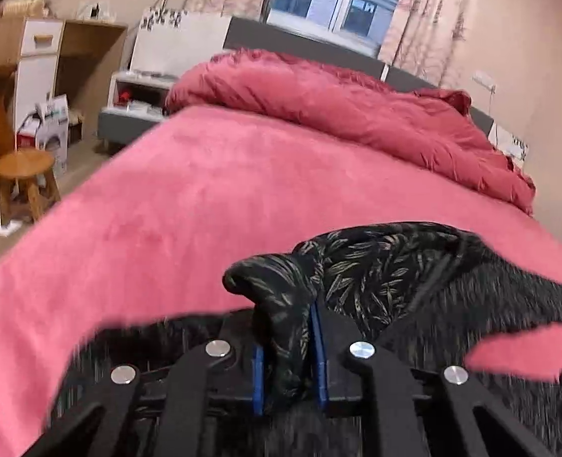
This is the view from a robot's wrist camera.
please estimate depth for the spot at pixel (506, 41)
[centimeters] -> That's 151.9 centimeters.
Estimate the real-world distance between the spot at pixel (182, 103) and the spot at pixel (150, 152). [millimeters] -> Approximately 499 millimeters.
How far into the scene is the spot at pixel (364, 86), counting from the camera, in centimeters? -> Depth: 144.6 centimeters.
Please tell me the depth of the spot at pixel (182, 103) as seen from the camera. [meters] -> Around 0.871 meters.
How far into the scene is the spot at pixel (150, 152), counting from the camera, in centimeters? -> Estimated at 45.9 centimeters.
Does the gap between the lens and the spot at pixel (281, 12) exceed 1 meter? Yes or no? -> Yes
